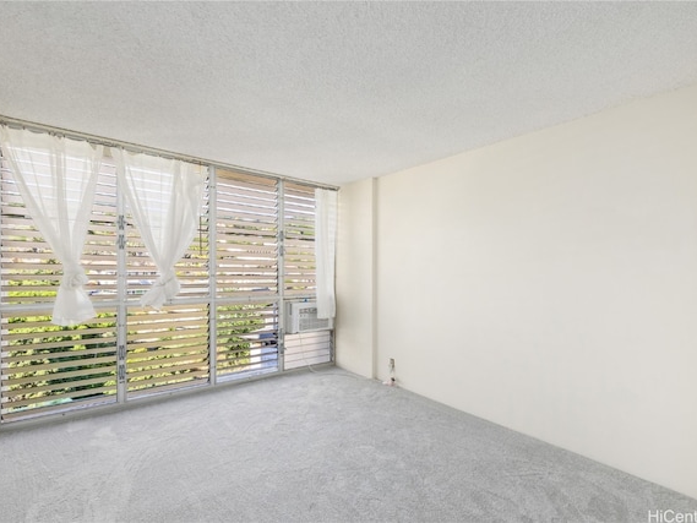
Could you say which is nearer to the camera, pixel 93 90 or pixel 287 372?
pixel 93 90

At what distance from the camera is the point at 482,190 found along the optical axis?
309 cm

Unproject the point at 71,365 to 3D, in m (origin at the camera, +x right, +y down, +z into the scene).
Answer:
(-2.26, 0.85, 3.02)

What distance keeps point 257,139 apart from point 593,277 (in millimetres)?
2687

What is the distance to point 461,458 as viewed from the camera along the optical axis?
239 centimetres

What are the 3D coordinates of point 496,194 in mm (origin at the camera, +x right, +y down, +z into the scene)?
(1228, -557, 2981)

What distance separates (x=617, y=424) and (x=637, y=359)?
1.45 feet

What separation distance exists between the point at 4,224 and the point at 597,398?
4428 mm

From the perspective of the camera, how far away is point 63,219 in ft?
9.43

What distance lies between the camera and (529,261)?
2.75m

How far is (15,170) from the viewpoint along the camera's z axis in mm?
2732

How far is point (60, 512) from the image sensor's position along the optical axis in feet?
6.27

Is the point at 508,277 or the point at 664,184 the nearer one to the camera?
the point at 664,184

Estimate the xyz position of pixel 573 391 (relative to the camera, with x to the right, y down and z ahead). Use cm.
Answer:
(157, 90, 249)

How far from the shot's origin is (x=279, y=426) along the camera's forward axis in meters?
2.89

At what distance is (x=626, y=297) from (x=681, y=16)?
1.50 m

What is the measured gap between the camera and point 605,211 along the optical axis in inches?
91.9

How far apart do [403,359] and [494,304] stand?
125cm

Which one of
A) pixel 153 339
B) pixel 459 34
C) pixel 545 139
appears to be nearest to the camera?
pixel 459 34

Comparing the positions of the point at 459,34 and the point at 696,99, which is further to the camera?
the point at 696,99

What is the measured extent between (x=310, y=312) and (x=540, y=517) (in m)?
3.00

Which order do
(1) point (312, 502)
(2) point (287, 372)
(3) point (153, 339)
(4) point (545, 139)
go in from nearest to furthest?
(1) point (312, 502)
(4) point (545, 139)
(3) point (153, 339)
(2) point (287, 372)

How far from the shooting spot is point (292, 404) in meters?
3.35
